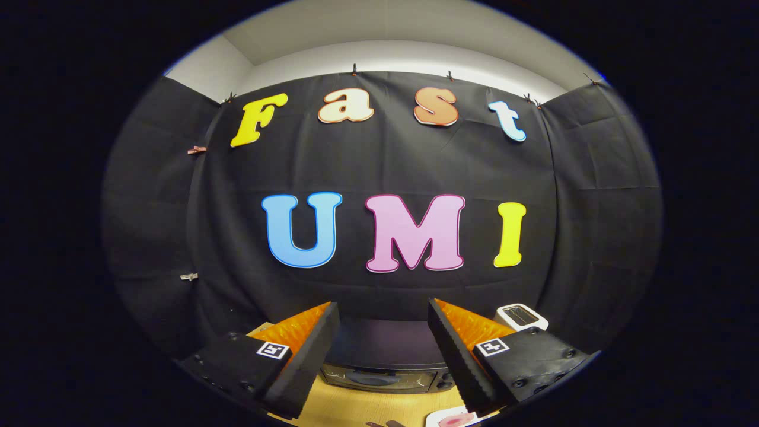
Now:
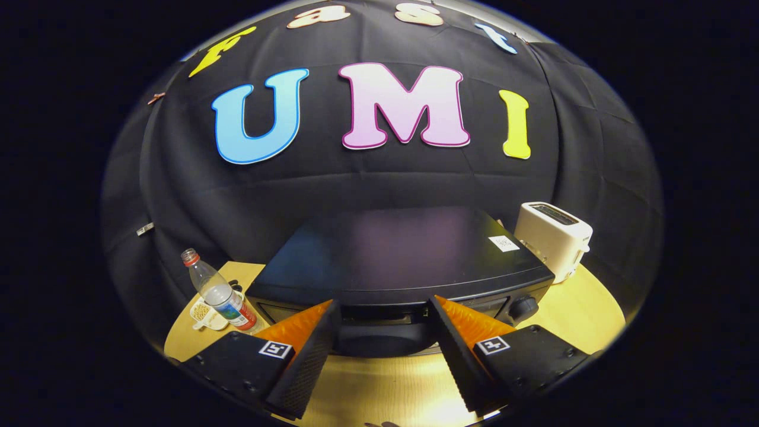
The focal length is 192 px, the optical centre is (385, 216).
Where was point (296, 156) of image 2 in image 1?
[331, 269]
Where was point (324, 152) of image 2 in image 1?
[352, 270]
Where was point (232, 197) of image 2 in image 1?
[275, 284]
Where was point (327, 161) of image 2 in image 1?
[354, 276]
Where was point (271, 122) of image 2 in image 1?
[314, 240]
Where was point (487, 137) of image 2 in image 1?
[479, 255]
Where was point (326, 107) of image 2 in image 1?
[354, 235]
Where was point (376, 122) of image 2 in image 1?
[392, 253]
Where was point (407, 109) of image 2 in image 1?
[416, 242]
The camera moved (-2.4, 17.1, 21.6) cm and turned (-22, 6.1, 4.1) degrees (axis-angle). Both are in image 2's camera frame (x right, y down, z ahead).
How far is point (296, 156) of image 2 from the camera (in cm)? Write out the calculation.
Match in image 1: (331, 269)
Lens distortion: too large to triangulate
Estimated depth ≈ 45.9 cm
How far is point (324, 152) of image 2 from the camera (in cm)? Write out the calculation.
Match in image 1: (352, 270)
Lens distortion: too large to triangulate
Estimated depth ≈ 46.6 cm
